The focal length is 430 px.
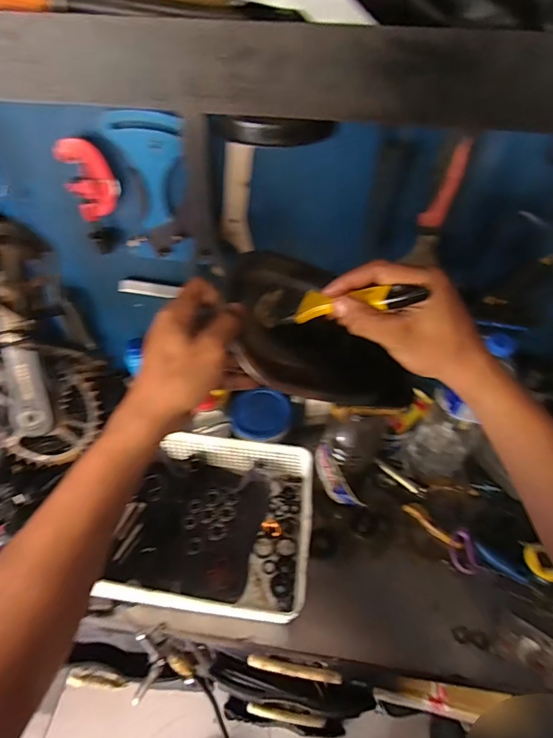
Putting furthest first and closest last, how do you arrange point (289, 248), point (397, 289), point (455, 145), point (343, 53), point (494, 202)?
1. point (289, 248)
2. point (494, 202)
3. point (455, 145)
4. point (397, 289)
5. point (343, 53)

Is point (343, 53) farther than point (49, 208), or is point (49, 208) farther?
point (49, 208)

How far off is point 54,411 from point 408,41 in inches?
18.87

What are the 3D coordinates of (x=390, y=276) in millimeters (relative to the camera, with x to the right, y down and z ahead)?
(92, -75, 345)

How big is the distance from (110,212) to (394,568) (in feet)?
2.153

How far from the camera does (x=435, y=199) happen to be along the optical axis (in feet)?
1.669

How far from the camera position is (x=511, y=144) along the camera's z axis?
0.473m

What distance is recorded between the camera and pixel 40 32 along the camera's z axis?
264 mm

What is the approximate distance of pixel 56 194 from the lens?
0.602 meters

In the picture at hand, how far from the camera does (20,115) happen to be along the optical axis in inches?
20.46

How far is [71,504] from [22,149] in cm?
50.0

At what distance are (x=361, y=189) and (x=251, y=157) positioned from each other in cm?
13.9

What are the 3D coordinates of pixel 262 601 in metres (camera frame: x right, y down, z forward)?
(-0.020, 0.327, 0.599)

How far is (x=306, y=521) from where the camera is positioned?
61.3 centimetres

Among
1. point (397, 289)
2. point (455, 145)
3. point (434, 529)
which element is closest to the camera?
point (397, 289)

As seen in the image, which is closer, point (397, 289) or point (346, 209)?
point (397, 289)

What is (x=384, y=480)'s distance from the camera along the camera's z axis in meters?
0.736

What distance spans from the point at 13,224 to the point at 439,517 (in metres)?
0.708

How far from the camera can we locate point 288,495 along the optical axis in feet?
2.308

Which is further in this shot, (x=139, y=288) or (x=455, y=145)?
(x=139, y=288)

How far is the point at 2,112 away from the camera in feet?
1.698

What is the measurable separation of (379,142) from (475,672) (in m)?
0.670

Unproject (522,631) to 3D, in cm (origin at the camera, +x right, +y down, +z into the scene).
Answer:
(33.6, 35.9, 58.2)
